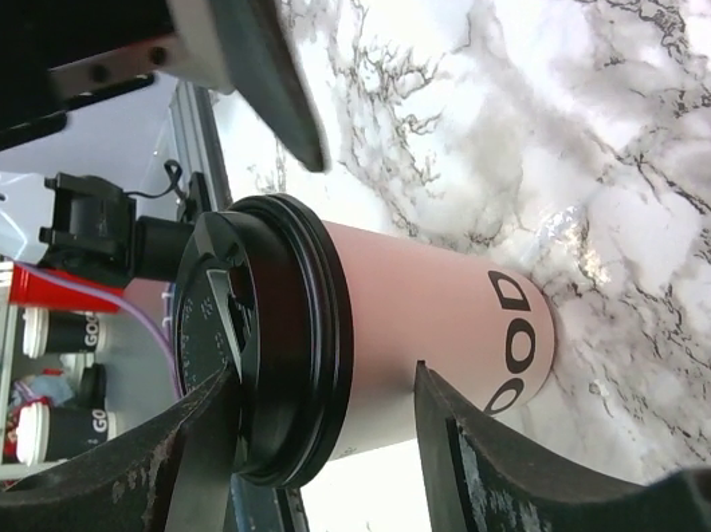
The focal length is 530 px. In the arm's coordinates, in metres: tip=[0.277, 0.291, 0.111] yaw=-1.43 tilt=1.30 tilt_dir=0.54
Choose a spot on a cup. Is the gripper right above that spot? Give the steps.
Cup: pixel (326, 312)
Where the gripper would land: (518, 392)
Gap right in the image ≈ 0.017 m (as if seen from straight overhead; perspective puts the point's pixel left of the landing spot)
Gap up in the image ≈ 0.016 m
Image right, in the arm's axes = (cos(yaw), sin(yaw)) = (cos(-1.43), sin(-1.43)) = (0.140, -0.990)
Image up, in the arm's axes = (-sin(yaw), cos(yaw)) = (0.990, 0.140)
Move = gap right × image right + gap up × image up = 0.017 × (0.140, -0.990) + 0.016 × (0.990, 0.140) = (0.018, -0.015) m
Goal = tip + move = (0.277, 0.291) + (0.018, -0.015) = (0.295, 0.276) m
Distance to move = √(0.018² + (-0.015)²) = 0.023 m
Lined up (within 0.02 m)? 0.023 ≥ 0.02, so no
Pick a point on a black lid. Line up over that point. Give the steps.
Black lid: pixel (260, 283)
Where the gripper would land: (518, 392)
Gap right in the image ≈ 0.010 m (as if seen from straight overhead; perspective puts the point's pixel left of the landing spot)
Gap up in the image ≈ 0.023 m
Image right, in the arm's axes = (cos(yaw), sin(yaw)) = (cos(-1.43), sin(-1.43)) = (0.140, -0.990)
Image up, in the arm's axes = (-sin(yaw), cos(yaw)) = (0.990, 0.140)
Move = gap right × image right + gap up × image up = 0.010 × (0.140, -0.990) + 0.023 × (0.990, 0.140) = (0.024, -0.007) m
Goal = tip + move = (0.277, 0.291) + (0.024, -0.007) = (0.301, 0.284) m
Distance to move = √(0.024² + (-0.007)²) = 0.025 m
Lined up already (within 0.02 m)? 0.025 ≥ 0.02, so no
